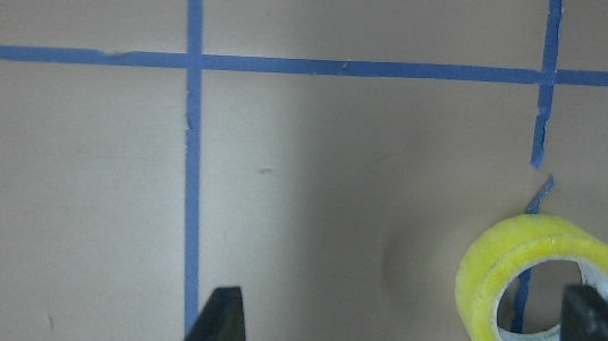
| distance, fingertips to the tape at x=526, y=240 | 19.8 cm |
